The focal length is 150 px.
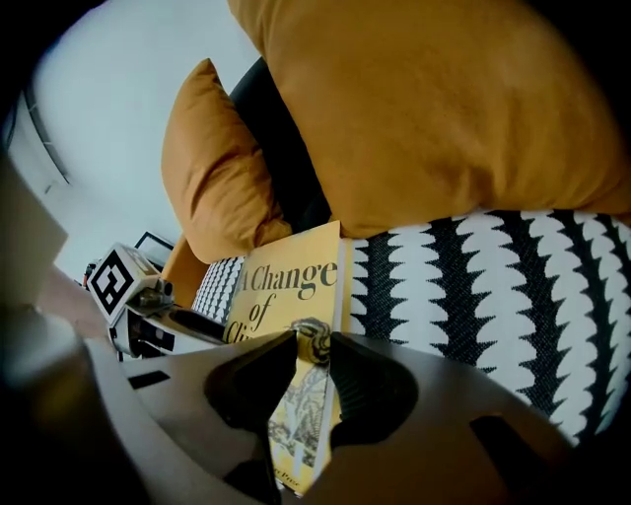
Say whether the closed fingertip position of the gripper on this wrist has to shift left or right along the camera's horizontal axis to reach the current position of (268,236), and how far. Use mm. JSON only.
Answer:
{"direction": "left", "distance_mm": 73}

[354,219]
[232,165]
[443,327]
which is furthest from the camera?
[232,165]

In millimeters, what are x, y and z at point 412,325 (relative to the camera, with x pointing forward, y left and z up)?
(106, -81, -61)

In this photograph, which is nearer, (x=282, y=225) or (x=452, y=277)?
(x=452, y=277)

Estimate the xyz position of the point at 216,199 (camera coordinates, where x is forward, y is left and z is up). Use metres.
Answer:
(0.219, 0.171, 0.093)

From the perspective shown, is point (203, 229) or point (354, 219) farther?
point (203, 229)

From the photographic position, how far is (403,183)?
107 mm

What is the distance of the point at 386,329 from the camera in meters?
0.116

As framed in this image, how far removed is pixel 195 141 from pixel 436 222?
37.0 cm

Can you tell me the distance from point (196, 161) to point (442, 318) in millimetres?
389

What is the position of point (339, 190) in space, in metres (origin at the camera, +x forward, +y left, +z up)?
(0.141, -0.023, 0.063)

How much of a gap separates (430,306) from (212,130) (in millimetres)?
365

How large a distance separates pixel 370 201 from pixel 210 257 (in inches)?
14.58

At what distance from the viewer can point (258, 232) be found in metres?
0.240

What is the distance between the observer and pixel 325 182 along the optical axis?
0.150 metres

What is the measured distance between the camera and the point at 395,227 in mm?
146

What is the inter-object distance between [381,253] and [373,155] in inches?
3.87

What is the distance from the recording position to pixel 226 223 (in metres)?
0.237

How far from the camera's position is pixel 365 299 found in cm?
14.2

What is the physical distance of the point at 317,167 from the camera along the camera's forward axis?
0.476 ft

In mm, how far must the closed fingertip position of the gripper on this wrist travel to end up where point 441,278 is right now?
121

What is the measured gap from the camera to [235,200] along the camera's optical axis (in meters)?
0.223

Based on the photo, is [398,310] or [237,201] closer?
[398,310]

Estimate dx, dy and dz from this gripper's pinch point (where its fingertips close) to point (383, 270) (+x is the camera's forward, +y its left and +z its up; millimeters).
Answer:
(39, -76, 36)

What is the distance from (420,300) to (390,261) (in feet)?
0.158

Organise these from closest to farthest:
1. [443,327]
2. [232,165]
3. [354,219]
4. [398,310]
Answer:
[443,327]
[398,310]
[354,219]
[232,165]
